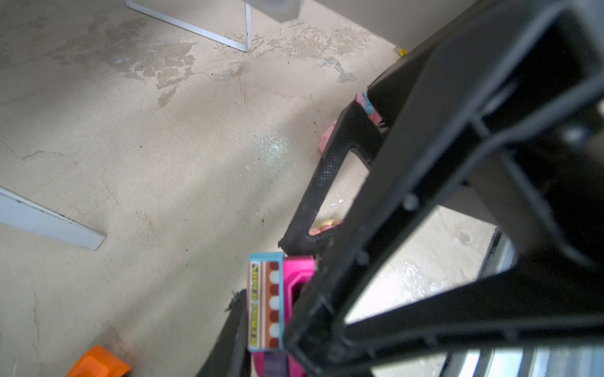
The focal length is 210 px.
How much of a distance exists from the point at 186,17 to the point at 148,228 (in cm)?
31.4

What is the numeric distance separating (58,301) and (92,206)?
0.236 feet

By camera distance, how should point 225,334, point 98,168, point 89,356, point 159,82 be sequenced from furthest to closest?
point 159,82 > point 98,168 > point 89,356 > point 225,334

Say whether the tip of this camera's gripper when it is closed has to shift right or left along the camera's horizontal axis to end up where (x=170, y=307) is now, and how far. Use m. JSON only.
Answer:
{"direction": "left", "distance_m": 0.093}

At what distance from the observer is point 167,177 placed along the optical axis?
0.213 m

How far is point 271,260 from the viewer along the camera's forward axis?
0.080 meters

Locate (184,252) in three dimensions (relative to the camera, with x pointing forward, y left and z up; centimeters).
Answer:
(18.5, 9.3, -5.8)

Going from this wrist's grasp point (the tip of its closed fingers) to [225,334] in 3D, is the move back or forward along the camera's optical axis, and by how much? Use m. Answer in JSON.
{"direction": "back", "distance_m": 0.027}

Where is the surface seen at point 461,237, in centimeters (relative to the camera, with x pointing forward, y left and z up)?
(22.4, -18.2, -5.6)

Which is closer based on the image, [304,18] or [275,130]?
[275,130]

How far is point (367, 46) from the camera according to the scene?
0.355 metres

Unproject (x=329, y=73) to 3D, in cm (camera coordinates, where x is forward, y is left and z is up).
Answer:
(31.3, -5.8, 14.9)

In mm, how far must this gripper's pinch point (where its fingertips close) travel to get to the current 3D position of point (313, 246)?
28

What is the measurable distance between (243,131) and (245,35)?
0.581 ft

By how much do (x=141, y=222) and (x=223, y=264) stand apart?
84mm

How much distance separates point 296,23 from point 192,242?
0.361 meters

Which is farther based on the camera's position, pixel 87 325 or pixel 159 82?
pixel 159 82

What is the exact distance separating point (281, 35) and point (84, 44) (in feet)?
0.888

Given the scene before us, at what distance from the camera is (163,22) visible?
317mm

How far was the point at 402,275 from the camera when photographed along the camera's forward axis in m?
0.200

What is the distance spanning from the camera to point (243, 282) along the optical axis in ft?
0.591

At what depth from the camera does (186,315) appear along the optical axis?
0.166 metres

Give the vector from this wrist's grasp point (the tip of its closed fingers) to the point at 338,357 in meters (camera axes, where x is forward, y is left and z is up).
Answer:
(-0.037, -0.014, 0.006)

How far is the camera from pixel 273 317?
74mm

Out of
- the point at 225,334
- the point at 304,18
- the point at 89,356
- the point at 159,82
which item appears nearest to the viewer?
the point at 225,334

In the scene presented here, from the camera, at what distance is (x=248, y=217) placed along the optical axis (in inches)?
8.07
